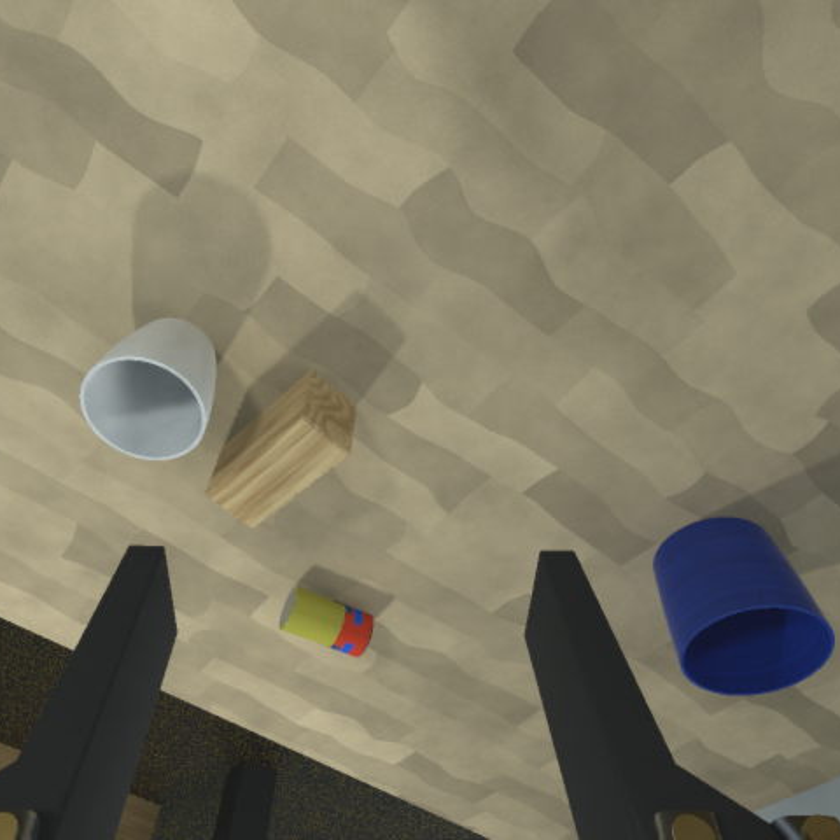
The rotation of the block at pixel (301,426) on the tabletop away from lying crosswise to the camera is 42 degrees.
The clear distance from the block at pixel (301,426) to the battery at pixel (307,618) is 3.0 inches.
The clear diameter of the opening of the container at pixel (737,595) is 2.6 inches.
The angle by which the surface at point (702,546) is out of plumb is 4 degrees.
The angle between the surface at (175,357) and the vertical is 4 degrees.
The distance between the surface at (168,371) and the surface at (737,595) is 11.2 inches.
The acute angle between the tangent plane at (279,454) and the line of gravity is 90 degrees.
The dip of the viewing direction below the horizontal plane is 55 degrees.
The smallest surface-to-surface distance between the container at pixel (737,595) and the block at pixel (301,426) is 7.1 inches.
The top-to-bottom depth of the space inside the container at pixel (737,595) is 2.3 inches.
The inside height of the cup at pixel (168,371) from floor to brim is 1.8 inches.
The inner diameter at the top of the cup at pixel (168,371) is 1.9 inches.
